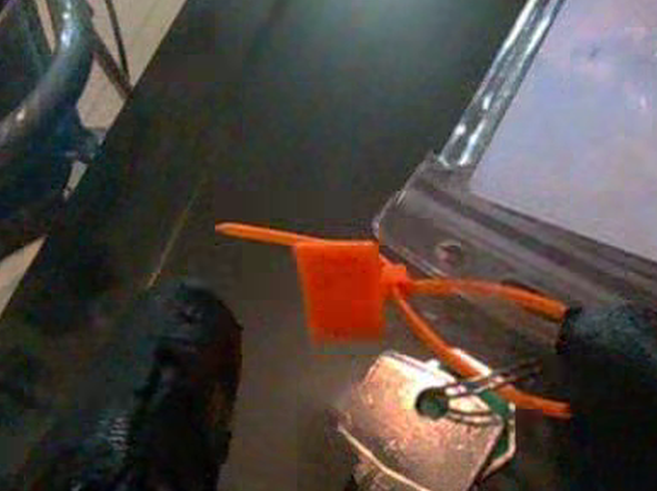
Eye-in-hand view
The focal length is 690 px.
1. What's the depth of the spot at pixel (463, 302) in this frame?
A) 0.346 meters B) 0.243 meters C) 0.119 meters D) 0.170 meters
C
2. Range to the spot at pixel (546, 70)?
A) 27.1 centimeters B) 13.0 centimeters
B
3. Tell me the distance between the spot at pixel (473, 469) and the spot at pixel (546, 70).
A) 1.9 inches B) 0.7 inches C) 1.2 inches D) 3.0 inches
D
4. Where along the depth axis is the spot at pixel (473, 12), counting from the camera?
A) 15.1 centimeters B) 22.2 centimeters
A
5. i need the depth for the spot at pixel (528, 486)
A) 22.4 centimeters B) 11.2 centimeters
B
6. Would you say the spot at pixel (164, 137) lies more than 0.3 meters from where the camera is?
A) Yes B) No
B
